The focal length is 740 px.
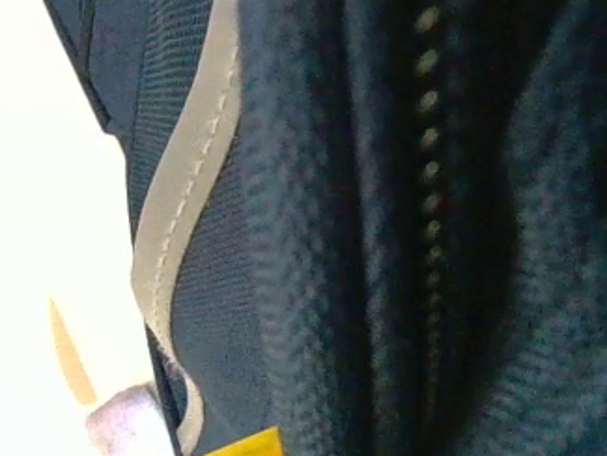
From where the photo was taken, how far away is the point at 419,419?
64mm

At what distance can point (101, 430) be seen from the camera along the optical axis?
0.597m

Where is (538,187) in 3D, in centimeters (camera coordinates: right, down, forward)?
(1.8, -0.3, 5.5)

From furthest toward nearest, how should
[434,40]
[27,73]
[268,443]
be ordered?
1. [27,73]
2. [268,443]
3. [434,40]

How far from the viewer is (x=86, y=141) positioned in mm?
530

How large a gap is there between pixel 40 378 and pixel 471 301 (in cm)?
76.5

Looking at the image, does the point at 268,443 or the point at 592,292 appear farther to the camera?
the point at 268,443

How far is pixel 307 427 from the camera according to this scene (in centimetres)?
6.3

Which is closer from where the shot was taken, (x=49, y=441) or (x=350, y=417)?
(x=350, y=417)

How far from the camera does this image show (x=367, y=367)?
0.198 ft

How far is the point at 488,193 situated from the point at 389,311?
12 millimetres

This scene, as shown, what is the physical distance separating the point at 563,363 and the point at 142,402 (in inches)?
21.14

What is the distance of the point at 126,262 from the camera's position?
54.4cm

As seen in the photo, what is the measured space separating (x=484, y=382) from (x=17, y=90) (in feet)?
2.105

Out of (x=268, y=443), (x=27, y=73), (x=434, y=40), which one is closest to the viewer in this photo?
(x=434, y=40)

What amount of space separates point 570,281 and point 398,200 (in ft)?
0.049

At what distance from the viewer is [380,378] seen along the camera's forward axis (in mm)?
61

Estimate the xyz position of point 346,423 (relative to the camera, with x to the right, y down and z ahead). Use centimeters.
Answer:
(0.4, 1.6, 6.1)

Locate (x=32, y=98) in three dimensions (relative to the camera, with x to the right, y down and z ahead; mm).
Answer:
(-218, -106, 608)

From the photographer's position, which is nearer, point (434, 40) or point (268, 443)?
point (434, 40)

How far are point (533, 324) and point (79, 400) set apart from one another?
765mm

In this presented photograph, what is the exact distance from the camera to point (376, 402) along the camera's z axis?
0.202ft

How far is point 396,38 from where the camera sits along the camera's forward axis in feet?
0.165
